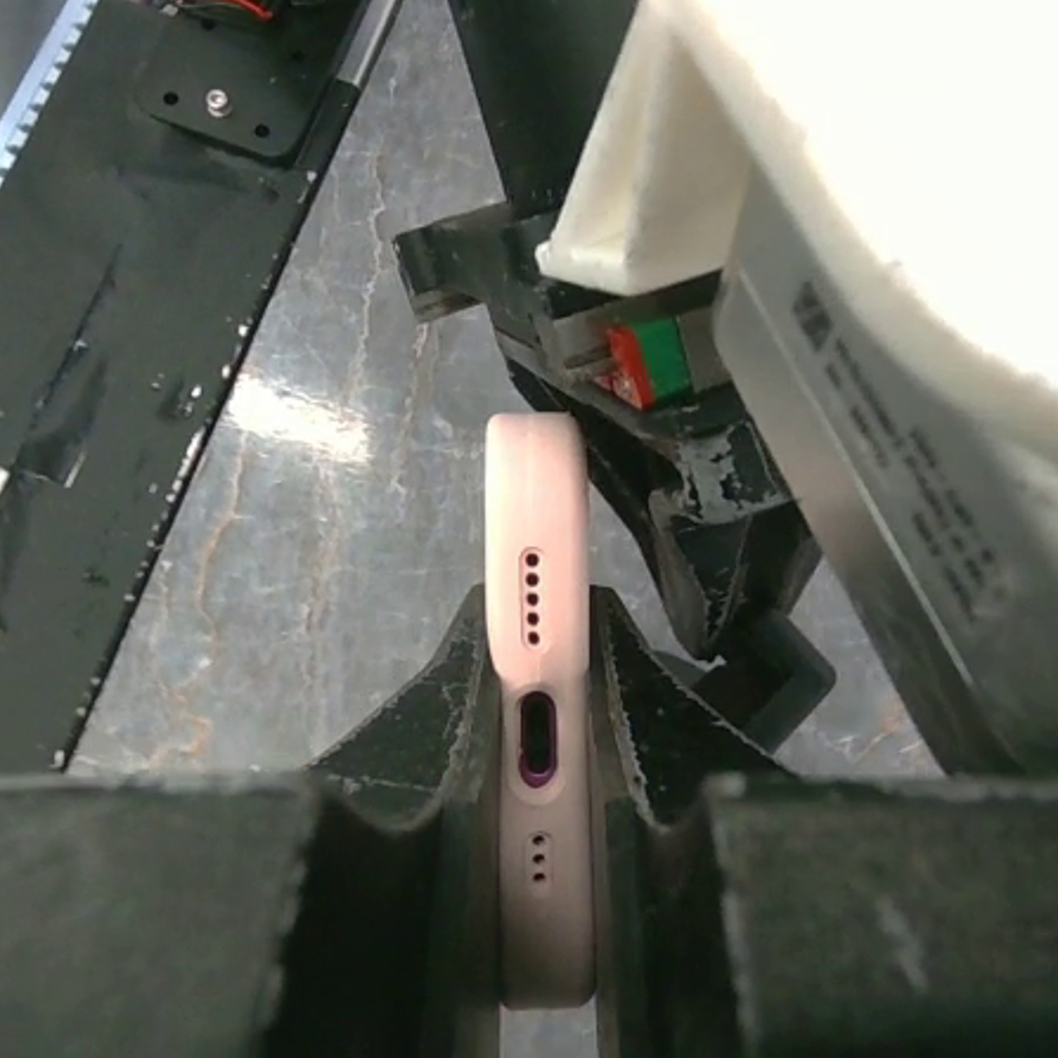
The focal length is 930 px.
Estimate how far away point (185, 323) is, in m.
0.374
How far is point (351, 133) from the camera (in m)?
0.405
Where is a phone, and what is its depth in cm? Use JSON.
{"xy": [536, 465], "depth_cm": 10.7}
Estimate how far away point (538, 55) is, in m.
0.110
